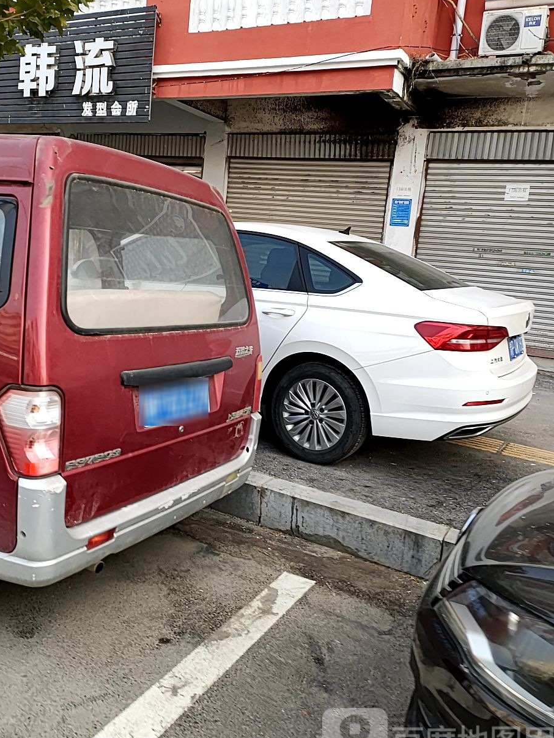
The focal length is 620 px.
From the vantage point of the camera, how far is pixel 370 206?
9.13 meters

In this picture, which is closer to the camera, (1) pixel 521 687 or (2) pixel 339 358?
(1) pixel 521 687

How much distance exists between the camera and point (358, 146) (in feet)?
29.3

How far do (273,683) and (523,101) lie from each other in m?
7.94

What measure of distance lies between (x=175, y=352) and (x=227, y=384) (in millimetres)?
443

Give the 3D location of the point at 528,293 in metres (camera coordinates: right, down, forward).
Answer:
(3.44, -1.04, 8.49)

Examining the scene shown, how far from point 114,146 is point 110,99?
9.72ft

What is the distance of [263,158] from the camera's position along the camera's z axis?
31.8 ft

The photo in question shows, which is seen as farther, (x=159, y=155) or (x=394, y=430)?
(x=159, y=155)

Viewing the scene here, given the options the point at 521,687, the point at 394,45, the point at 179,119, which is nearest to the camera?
the point at 521,687

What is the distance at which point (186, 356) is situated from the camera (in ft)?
8.69

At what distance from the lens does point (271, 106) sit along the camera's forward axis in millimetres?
9307

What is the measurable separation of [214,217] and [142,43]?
6.33 meters

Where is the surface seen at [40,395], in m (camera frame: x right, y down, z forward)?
(-0.79, 0.09, 2.06)

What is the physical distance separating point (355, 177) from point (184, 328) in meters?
7.13

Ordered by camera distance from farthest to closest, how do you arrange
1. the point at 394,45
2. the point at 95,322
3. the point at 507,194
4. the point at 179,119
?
the point at 179,119
the point at 507,194
the point at 394,45
the point at 95,322

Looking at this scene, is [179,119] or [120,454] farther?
[179,119]

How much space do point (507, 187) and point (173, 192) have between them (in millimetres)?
6774

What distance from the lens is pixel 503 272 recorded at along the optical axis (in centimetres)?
859

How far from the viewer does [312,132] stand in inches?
360

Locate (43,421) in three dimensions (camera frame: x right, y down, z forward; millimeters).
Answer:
(-784, 176, 2068)

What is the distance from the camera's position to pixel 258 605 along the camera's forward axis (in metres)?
2.88

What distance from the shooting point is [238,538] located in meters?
3.55
